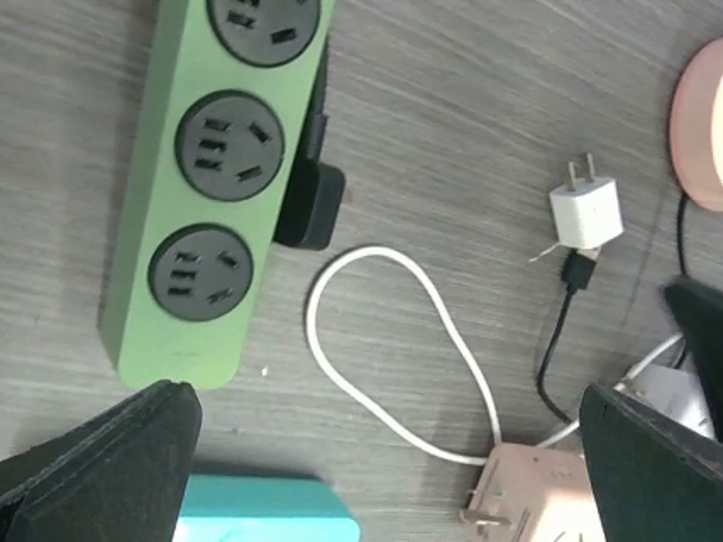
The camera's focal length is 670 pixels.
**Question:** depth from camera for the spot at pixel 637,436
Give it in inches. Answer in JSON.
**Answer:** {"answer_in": 4.4}

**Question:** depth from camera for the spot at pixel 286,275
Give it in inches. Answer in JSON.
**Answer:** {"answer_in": 11.4}

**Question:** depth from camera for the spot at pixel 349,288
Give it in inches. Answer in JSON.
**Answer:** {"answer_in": 12.0}

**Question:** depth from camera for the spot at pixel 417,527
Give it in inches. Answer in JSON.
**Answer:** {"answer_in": 13.5}

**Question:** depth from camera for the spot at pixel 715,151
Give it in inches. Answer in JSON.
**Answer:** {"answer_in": 13.7}

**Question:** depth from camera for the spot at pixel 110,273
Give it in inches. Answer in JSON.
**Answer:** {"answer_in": 10.2}

